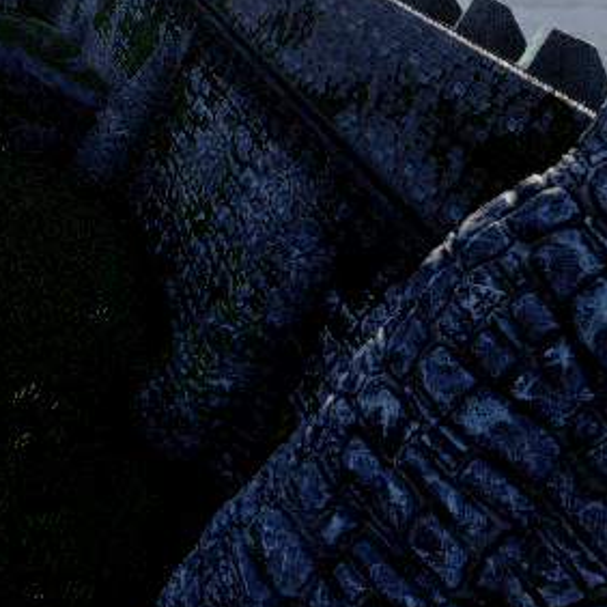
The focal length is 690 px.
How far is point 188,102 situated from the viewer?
2225cm

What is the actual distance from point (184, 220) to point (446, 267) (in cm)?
1524

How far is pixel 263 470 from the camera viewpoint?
8.28 m

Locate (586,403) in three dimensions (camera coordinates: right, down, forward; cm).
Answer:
(224, 82, 580)

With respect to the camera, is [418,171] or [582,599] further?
[418,171]

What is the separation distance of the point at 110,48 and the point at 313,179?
797 inches

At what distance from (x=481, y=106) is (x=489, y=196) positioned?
1556mm

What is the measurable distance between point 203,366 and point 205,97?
1008 cm

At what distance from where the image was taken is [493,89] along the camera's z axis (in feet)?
35.9

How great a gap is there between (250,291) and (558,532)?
9.50 metres

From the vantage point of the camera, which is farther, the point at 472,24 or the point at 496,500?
the point at 472,24

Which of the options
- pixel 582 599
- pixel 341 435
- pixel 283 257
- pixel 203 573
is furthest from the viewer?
pixel 283 257

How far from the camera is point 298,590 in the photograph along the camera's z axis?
711cm

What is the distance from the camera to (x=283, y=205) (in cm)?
1623

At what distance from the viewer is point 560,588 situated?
18.6ft

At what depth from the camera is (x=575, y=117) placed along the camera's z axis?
381 inches

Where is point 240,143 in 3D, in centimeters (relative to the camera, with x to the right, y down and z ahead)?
(-180, -430, 1868)

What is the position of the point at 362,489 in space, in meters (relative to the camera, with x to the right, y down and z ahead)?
(0.54, 1.81, 6.71)

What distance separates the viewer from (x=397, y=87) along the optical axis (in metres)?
12.9

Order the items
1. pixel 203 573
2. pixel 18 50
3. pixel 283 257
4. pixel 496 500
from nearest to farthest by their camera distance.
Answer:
1. pixel 496 500
2. pixel 203 573
3. pixel 283 257
4. pixel 18 50

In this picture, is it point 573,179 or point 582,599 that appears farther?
point 573,179

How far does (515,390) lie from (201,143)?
1657cm

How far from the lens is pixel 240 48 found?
18.8m
